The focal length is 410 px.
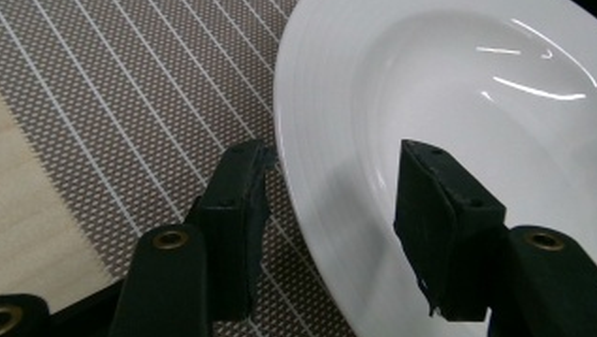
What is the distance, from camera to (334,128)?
0.416 ft

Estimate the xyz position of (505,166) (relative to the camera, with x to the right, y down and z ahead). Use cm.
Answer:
(9.2, -0.1, 18.0)

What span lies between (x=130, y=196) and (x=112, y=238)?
0.54 inches

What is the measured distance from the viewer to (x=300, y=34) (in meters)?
0.134

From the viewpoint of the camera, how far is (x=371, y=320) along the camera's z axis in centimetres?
8.3

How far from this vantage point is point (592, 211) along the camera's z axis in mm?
181

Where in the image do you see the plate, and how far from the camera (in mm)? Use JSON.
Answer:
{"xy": [483, 78], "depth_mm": 192}

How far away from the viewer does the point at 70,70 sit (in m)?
0.140

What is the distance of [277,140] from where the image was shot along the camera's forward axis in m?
0.107

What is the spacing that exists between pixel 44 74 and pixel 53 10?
0.029 meters

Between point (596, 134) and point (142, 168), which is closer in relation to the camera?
point (142, 168)

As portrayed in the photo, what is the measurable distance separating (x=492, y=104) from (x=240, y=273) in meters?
0.162

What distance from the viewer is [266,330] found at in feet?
0.406

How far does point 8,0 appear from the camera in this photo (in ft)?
0.473

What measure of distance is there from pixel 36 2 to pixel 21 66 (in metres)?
0.030

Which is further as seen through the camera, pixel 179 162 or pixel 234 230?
pixel 179 162

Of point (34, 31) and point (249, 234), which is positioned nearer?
point (249, 234)

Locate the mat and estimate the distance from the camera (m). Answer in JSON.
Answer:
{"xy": [134, 70], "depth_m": 0.148}

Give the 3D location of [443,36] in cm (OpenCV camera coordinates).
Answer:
(6.6, -6.0, 18.4)
